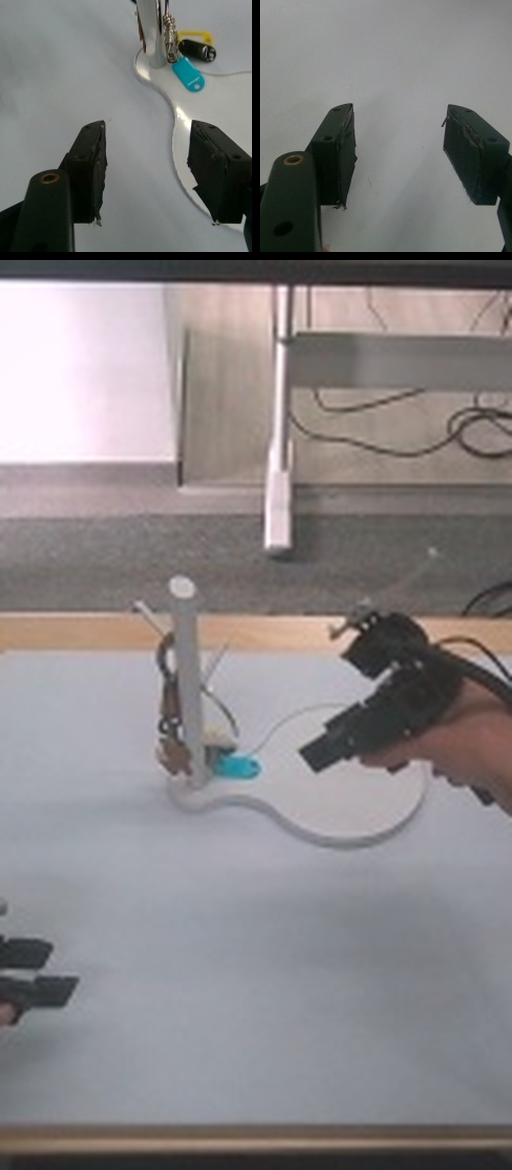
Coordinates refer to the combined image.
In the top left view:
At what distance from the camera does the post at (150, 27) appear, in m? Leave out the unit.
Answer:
0.209
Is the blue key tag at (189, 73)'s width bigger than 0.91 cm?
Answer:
yes
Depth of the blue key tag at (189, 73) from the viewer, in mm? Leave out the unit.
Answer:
265
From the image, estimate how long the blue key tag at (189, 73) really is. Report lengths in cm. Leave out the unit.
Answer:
4.3
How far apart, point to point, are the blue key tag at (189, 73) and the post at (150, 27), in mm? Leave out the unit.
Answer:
81
